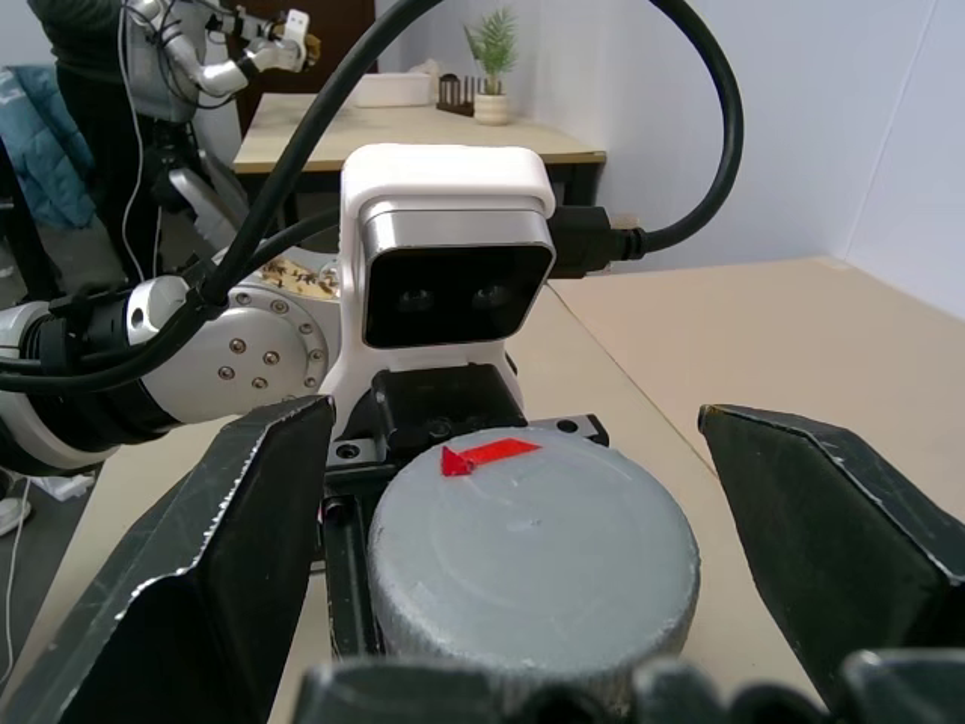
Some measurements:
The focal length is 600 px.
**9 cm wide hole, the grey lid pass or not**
yes

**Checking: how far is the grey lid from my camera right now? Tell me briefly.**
About 8.1 cm.

